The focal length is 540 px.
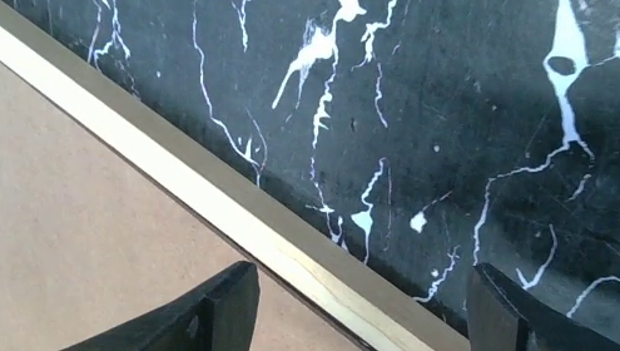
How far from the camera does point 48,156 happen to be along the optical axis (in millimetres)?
258

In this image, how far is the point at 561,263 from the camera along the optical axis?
15.0cm

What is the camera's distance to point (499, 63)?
0.478 feet

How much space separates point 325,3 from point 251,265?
0.083m

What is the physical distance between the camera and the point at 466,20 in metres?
0.148

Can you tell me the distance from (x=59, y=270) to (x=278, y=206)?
14.4cm

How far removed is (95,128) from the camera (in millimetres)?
230

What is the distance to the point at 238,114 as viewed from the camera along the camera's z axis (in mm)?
205

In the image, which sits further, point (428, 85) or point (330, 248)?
point (330, 248)

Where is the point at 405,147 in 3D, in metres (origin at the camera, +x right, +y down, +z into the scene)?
(0.030, -0.009, 0.169)

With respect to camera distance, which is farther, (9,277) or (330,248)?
(9,277)

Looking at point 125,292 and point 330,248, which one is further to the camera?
point 125,292

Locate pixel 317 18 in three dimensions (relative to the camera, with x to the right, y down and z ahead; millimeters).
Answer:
(3, -49, 175)

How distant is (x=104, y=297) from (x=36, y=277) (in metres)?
0.053

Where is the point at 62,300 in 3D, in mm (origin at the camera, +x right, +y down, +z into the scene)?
(-127, 65, 297)

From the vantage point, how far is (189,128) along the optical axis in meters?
0.221

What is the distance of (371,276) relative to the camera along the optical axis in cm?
18.7

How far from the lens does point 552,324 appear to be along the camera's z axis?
0.089 metres

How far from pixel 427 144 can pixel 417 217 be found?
2.5cm

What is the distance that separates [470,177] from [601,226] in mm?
40

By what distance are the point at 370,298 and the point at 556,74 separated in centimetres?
9.2

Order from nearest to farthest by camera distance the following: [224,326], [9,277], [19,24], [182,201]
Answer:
[224,326], [182,201], [19,24], [9,277]

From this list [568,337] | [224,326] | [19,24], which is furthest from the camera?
[19,24]
